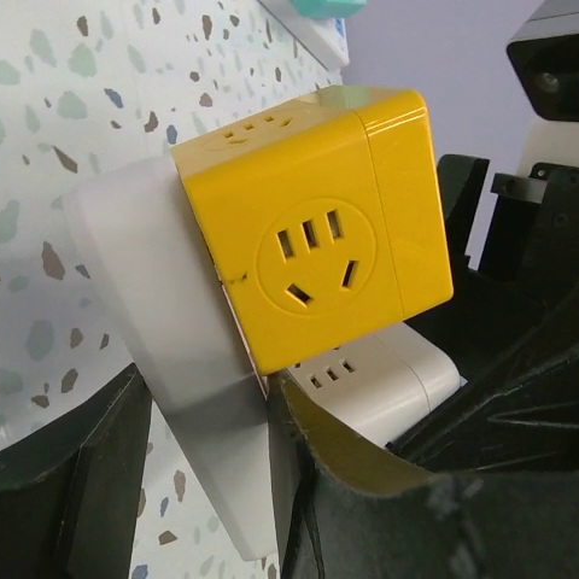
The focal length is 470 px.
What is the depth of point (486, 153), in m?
0.676
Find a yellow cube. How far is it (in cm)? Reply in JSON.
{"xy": [315, 198], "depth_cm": 10.6}
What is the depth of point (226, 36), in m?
0.426
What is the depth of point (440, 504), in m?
0.034
